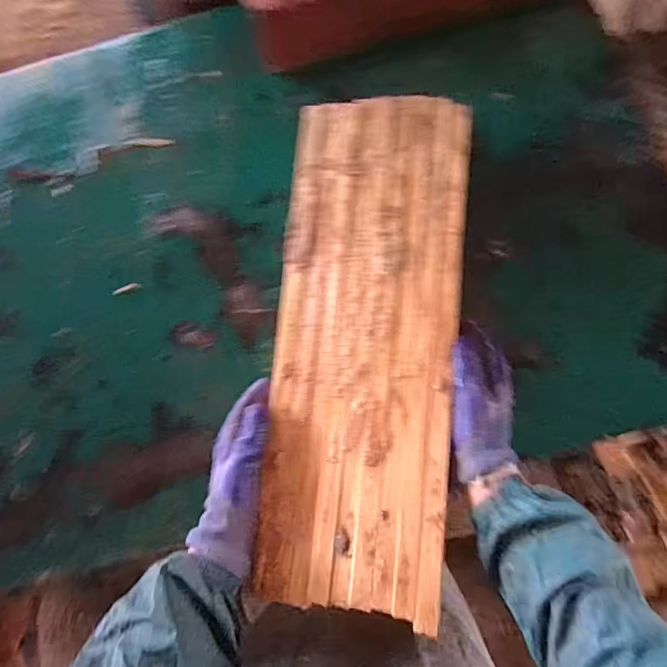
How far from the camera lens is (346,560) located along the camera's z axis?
1.413 feet

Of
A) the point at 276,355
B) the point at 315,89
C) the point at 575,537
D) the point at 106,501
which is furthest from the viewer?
the point at 315,89

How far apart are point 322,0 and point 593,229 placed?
1.385 ft

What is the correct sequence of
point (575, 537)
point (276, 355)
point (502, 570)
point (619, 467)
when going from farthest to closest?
point (619, 467), point (276, 355), point (502, 570), point (575, 537)

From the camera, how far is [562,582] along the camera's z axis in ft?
1.174

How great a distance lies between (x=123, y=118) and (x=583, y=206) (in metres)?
0.591

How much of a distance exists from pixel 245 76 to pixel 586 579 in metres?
0.653

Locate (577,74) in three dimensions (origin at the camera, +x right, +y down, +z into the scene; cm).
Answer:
(29.4, -31.3, 58.9)

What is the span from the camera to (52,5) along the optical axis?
5.190 feet

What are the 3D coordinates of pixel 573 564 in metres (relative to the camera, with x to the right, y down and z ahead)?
(0.177, 0.170, 0.359)

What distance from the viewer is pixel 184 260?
599mm

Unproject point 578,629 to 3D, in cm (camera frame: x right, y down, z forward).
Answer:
(17.4, 21.0, 34.7)

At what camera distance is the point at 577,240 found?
0.561 metres

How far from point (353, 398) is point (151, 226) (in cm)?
35.7

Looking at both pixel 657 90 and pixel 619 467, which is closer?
pixel 657 90

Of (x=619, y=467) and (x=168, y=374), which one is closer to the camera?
(x=168, y=374)

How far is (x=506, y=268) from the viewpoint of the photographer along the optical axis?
1.966 ft

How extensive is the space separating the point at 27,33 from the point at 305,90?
4.916ft

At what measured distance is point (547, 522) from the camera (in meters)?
0.377

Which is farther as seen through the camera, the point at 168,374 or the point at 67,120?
the point at 67,120

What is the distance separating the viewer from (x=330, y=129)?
0.527 meters

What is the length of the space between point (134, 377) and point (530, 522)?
0.445m

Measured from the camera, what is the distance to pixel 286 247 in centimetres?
50.9
